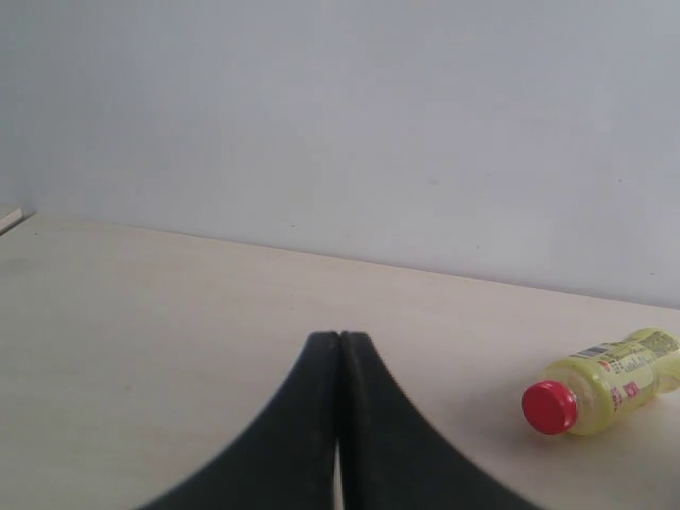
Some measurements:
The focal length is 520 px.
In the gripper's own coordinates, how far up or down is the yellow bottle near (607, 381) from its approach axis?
19.7 cm down
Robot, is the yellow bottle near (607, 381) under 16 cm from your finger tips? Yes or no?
no
